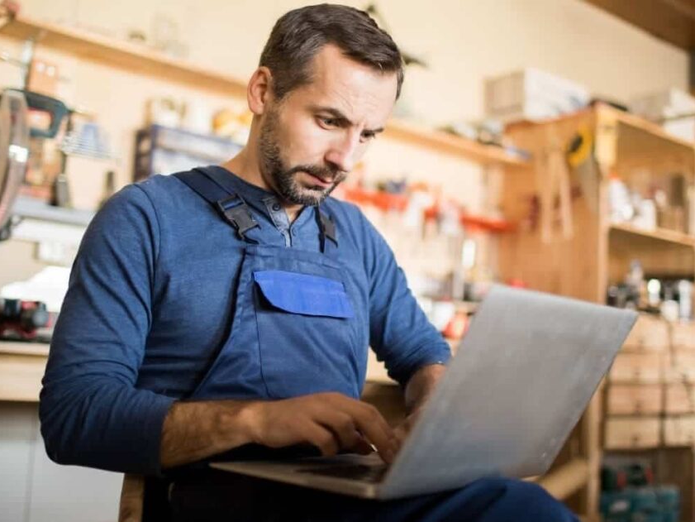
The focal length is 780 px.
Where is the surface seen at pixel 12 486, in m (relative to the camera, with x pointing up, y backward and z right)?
(-0.63, -2.20, -0.94)

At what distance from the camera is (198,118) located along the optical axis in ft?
8.49

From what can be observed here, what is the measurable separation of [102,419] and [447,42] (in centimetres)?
303

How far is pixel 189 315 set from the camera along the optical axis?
1.12 m

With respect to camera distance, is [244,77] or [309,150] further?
[244,77]

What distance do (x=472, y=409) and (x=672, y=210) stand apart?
338 centimetres

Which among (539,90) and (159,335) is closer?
(159,335)

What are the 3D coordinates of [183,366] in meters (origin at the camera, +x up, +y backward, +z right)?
(-0.15, -1.11, -0.23)

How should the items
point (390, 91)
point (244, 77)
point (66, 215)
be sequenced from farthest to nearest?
1. point (244, 77)
2. point (66, 215)
3. point (390, 91)

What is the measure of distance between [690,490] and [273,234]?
3046mm

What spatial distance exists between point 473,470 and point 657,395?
254 centimetres

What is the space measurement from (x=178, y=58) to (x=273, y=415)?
1.83 m

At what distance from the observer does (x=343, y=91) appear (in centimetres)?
121

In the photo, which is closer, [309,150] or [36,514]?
[309,150]

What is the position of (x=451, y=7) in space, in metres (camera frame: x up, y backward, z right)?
(1.19, -3.65, 0.49)

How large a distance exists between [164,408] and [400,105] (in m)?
2.35

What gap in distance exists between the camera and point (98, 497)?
2324 millimetres

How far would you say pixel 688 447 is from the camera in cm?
352

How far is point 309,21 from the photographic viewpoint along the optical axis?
124cm

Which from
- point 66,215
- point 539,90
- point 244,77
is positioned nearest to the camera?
point 66,215

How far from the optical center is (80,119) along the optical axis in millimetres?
2414

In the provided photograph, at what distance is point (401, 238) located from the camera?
3.27 metres

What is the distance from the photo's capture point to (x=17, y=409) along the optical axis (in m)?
2.21
